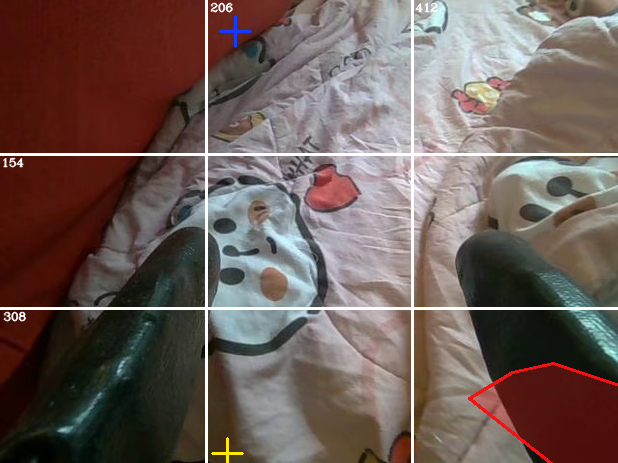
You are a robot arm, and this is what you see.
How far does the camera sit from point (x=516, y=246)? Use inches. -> 3.3 inches.
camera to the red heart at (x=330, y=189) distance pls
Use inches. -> 16.3 inches.
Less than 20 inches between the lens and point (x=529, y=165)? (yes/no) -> Yes.
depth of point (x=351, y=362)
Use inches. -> 11.8 inches.
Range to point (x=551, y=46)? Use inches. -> 15.5 inches.
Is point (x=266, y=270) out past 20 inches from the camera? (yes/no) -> No.
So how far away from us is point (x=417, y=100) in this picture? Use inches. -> 19.9 inches.
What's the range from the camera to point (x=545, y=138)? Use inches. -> 15.4 inches.
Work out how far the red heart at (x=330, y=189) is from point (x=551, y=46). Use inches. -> 10.5 inches.
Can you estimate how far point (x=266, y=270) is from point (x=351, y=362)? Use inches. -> 4.2 inches.
